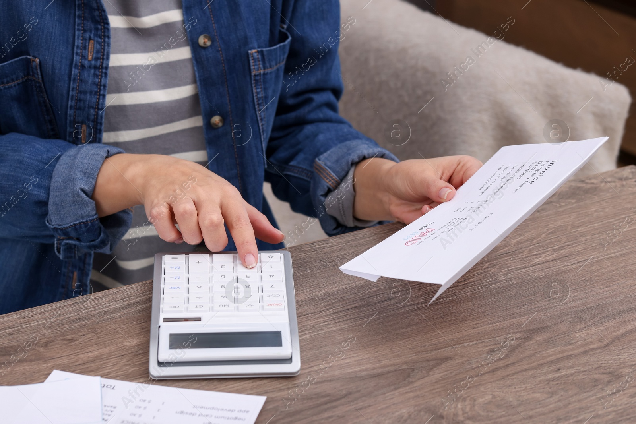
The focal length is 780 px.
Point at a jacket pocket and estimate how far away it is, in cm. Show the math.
Pixel: (268, 82)
Edges: (262, 150), (280, 30)
Size in the image = sqrt((280 - 262)**2 + (150 - 30)**2) = 121 px
Real size ~ 13.0 cm
Distance = focal length * real size / size in the image = 780 * 13.0 / 121 = 83.8 cm
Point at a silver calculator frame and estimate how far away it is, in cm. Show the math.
Pixel: (223, 366)
Edges: (151, 342), (297, 339)
Size in the image = sqrt((297 - 151)**2 + (342 - 339)**2) = 146 px
Real size ~ 10.0 cm
Distance = focal length * real size / size in the image = 780 * 10.0 / 146 = 53.4 cm
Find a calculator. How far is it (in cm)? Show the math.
Pixel: (222, 316)
Edges: (151, 315), (295, 316)
Size in the image = sqrt((295 - 151)**2 + (316 - 315)**2) = 144 px
Real size ~ 10.3 cm
Distance = focal length * real size / size in the image = 780 * 10.3 / 144 = 55.8 cm
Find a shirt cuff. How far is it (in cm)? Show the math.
Pixel: (81, 205)
Edges: (78, 147), (86, 252)
Size in the image = sqrt((86 - 78)**2 + (252 - 147)**2) = 105 px
Real size ~ 8.7 cm
Distance = focal length * real size / size in the image = 780 * 8.7 / 105 = 64.6 cm
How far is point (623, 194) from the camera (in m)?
0.71
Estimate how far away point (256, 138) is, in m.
0.84
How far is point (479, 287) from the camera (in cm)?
60.9
